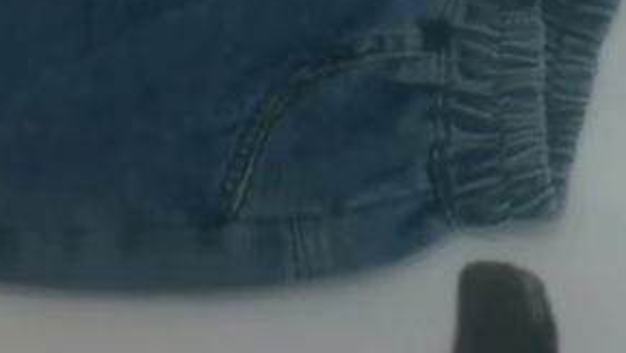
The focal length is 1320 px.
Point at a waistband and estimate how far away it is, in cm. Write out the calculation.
Location: (520, 33)
Edge pixels: (455, 1), (607, 26)
Span in pixels = sqrt((607 - 455)**2 + (26 - 1)**2) = 154 px
Real span ~ 6.7 cm
Depth = focal length * real span / span in pixels = 1320 * 6.7 / 154 = 57.4 cm
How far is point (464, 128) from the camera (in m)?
0.498
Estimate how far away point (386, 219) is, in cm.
47.6
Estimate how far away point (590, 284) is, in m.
0.474
